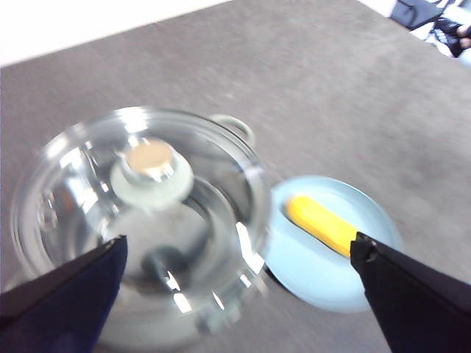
How far apart sideways are the gripper tips and the lid near <165, 179>, and in what direction? Use m.
left 0.066
Is the lid near <165, 179> beyond where the jaws end up after a 0.2 metres advance along their pointing direction? (yes/no)
No.
